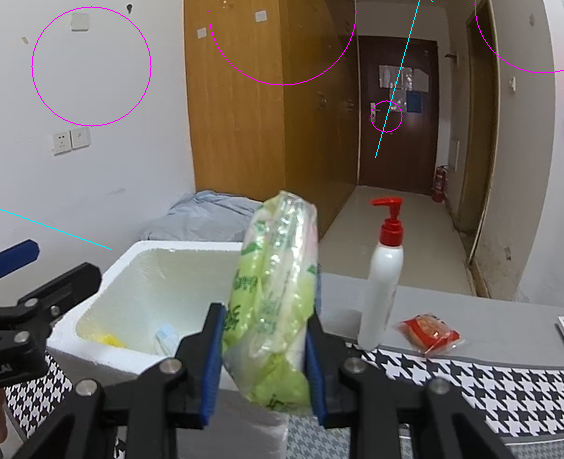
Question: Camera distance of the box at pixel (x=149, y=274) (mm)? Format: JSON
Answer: {"value_mm": 281}

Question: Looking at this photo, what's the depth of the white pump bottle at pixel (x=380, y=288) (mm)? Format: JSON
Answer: {"value_mm": 310}

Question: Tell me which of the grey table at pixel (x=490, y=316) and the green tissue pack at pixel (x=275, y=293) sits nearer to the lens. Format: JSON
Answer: {"value": "green tissue pack"}

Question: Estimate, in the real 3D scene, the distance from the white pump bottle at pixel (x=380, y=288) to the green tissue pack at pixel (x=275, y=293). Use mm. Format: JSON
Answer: {"value_mm": 245}

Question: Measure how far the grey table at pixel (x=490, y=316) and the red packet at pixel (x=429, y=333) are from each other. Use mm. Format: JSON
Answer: {"value_mm": 159}

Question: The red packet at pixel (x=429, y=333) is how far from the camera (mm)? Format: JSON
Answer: {"value_mm": 339}

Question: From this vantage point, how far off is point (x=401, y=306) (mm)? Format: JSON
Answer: {"value_mm": 428}

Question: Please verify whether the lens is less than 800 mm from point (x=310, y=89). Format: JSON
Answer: {"value": false}

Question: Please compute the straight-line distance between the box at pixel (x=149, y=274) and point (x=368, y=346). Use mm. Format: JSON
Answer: {"value_mm": 287}

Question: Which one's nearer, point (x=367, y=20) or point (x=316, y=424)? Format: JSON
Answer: {"value": "point (x=316, y=424)"}

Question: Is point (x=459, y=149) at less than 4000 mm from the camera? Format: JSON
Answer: {"value": true}

